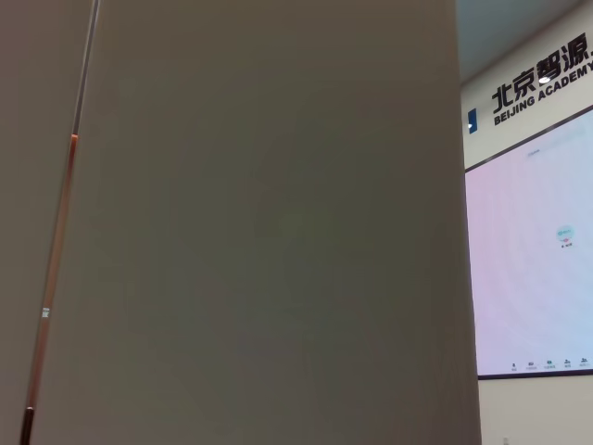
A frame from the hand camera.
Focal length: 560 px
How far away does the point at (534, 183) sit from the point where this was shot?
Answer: 5629 millimeters or so.
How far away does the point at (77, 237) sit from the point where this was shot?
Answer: 426 millimeters or so.
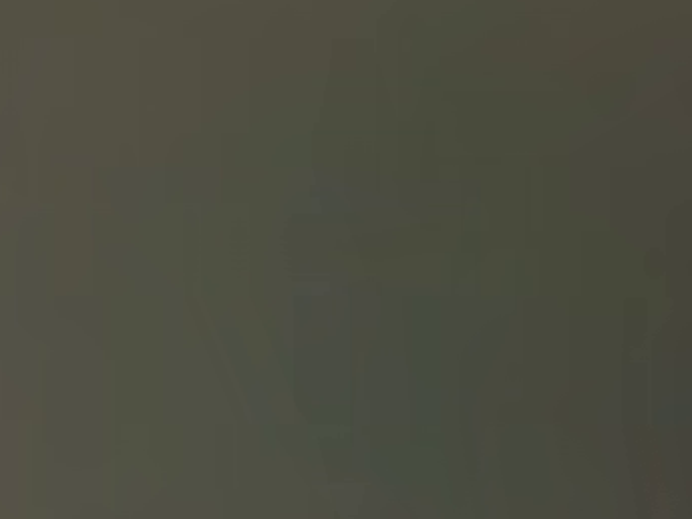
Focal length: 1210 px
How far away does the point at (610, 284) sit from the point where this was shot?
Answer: 534 millimeters or so.
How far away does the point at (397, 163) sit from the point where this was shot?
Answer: 513 millimeters or so.
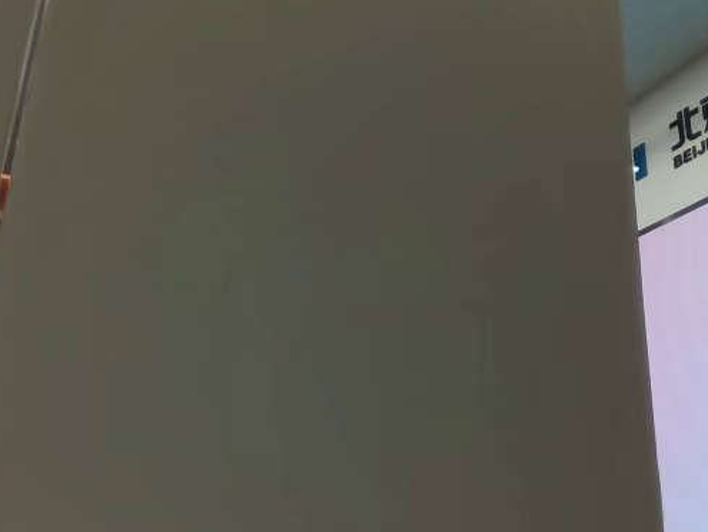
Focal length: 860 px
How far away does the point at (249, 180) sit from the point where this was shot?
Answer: 476 millimeters or so.
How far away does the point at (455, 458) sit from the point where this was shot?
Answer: 472 millimeters or so.
